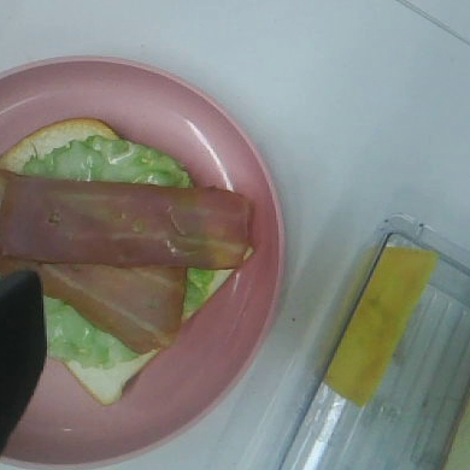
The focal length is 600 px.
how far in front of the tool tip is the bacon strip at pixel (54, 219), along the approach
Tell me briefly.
Approx. 0.175 metres.
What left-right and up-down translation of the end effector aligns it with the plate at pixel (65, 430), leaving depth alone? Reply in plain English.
0.104 metres to the left and 0.165 metres down to line up with the plate.
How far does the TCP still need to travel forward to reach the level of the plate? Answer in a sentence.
It's 0.139 metres.
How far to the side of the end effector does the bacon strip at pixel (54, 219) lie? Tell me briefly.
0.108 metres to the left, roughly.
